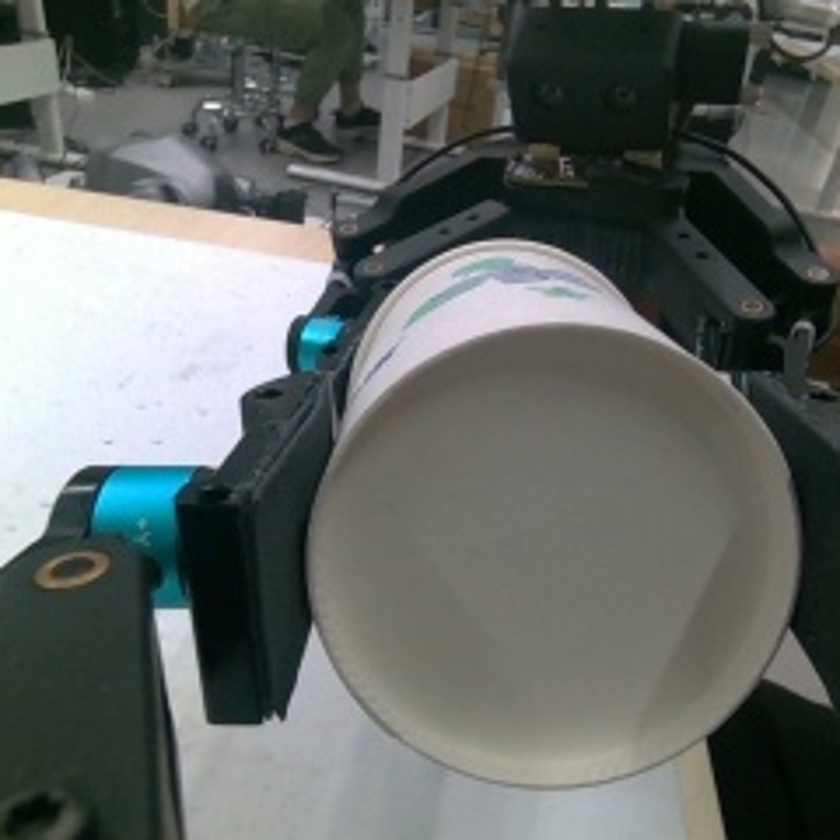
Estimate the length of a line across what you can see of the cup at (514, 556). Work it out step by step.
True size ≈ 5.2 cm
Endpoints: (375, 719), (687, 355)
Size in pixels = √((687 - 375)² + (719 - 355)²) = 479 px
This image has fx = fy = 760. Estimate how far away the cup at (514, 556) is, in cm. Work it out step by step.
Distance from the camera = focal length · true size / size in pixels = 760 · 5.2 / 479 = 8.3 cm
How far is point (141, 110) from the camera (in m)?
3.296
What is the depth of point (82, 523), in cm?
7.9
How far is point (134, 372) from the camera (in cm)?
35.9
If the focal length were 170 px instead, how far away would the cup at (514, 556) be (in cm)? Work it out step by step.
Distance from the camera = focal length · true size / size in pixels = 170 · 5.2 / 479 = 1.8 cm
